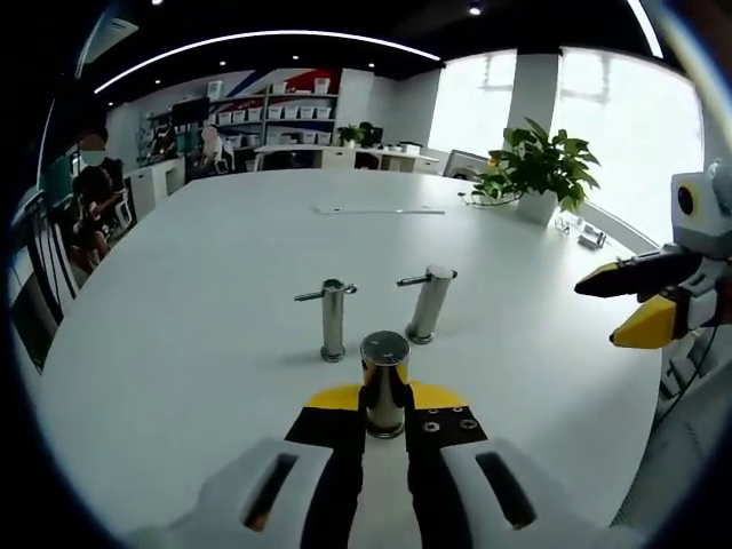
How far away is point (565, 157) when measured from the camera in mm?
540

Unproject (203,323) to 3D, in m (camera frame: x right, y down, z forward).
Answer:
(-0.158, 0.039, 0.171)

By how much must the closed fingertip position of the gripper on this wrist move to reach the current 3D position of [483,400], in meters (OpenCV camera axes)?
(0.072, 0.031, 0.035)

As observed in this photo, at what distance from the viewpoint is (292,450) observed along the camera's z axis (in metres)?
0.053

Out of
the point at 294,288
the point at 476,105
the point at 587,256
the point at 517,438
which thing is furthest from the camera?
the point at 476,105

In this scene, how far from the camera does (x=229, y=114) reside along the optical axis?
11.036 ft

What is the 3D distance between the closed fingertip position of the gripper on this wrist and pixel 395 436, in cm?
3.8

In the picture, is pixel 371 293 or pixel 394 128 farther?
pixel 394 128

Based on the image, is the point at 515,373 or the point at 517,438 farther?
the point at 515,373

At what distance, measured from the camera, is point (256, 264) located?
0.857ft

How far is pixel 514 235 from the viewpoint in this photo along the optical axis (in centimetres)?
51.1

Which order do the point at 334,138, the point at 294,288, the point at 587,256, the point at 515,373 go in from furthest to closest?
the point at 334,138
the point at 587,256
the point at 294,288
the point at 515,373

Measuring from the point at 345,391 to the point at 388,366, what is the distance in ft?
0.083

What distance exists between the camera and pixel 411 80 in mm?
3919

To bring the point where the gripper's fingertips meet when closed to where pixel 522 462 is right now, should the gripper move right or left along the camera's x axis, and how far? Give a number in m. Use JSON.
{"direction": "right", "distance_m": 0.037}

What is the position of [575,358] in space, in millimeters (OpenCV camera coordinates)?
(213, 87, 189)

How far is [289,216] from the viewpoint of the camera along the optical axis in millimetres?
405

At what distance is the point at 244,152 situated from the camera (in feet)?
12.720

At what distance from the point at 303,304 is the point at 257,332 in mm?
52

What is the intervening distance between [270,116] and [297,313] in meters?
5.300

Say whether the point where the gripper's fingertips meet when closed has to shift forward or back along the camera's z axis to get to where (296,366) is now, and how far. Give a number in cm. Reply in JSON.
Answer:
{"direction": "forward", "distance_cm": 4.3}

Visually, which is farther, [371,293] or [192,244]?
[192,244]

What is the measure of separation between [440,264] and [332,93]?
217.18 inches

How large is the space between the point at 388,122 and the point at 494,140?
3.108 metres

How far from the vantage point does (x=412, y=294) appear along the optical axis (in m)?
0.253

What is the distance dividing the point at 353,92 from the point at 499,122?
3.401m

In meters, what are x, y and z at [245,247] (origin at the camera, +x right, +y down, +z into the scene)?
(-0.184, -0.043, 0.292)
